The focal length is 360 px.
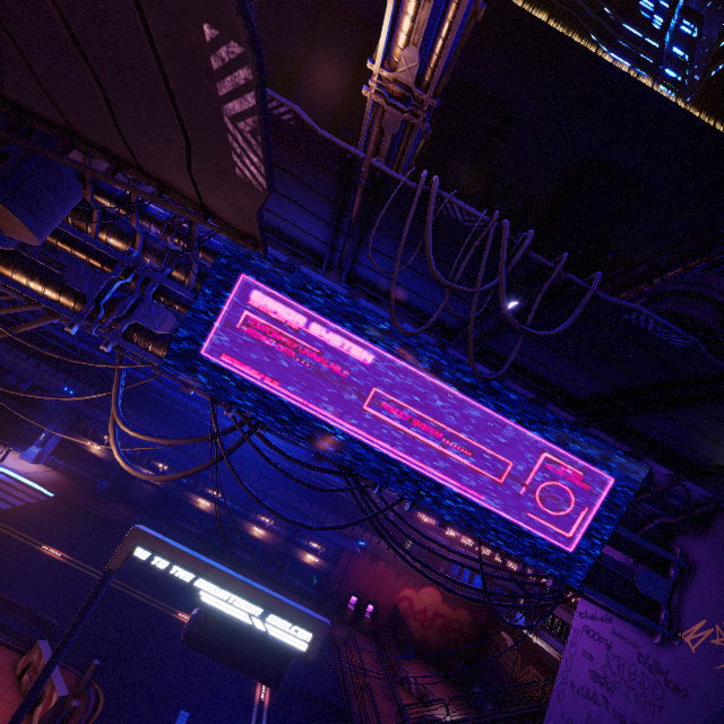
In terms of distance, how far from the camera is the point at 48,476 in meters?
27.1

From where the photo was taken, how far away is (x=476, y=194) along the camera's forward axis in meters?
66.7

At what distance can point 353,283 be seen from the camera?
10445 millimetres

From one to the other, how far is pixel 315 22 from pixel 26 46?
78.1 meters

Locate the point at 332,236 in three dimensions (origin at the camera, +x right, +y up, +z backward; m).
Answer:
(-0.73, 3.05, -8.83)

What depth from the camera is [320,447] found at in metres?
10.6

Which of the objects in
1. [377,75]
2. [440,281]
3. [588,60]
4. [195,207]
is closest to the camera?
[195,207]

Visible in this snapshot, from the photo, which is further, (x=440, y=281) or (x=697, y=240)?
(x=697, y=240)

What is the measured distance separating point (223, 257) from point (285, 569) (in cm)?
2919

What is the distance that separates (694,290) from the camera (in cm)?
1549

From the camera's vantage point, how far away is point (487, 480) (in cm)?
1076

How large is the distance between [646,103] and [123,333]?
257ft

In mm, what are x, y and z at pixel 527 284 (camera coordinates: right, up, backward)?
(3348, 1565, -7312)

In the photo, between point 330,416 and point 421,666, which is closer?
point 330,416

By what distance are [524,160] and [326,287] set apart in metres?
70.0

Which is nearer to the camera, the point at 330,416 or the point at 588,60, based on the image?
the point at 330,416

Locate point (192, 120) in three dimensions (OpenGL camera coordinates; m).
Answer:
(-1.43, 2.05, -3.07)

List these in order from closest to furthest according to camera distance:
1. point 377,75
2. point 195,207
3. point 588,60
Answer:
1. point 195,207
2. point 377,75
3. point 588,60

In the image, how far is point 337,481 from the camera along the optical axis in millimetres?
30859

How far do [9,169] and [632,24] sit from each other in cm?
11518

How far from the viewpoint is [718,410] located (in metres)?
8.30

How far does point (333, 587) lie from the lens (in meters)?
30.2

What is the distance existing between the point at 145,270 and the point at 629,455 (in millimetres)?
15515
